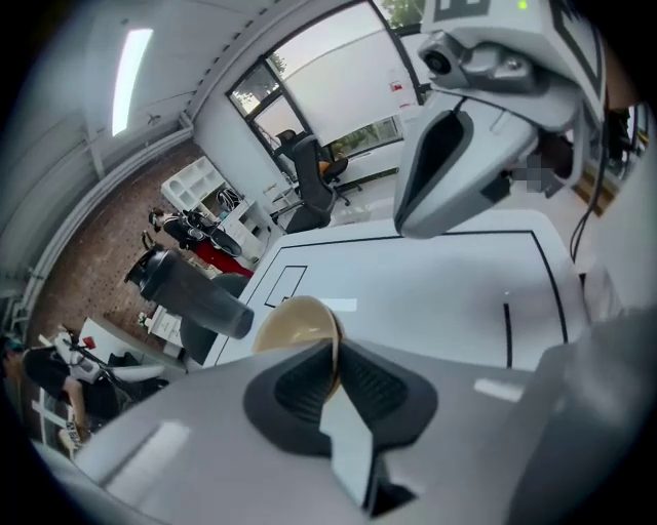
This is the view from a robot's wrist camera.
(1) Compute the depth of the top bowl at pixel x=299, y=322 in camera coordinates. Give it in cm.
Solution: I'd say 17.3 cm.
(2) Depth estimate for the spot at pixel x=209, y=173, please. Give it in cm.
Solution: It's about 214.3 cm away.
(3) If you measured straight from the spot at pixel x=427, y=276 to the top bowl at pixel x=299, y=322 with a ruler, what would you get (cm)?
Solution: Around 16.6 cm.
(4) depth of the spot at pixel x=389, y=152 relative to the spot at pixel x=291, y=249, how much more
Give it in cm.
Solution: Roughly 150.2 cm.
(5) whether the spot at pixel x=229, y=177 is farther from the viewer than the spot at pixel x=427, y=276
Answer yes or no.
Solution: yes
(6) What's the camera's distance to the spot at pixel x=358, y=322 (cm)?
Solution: It's 18.1 cm away.
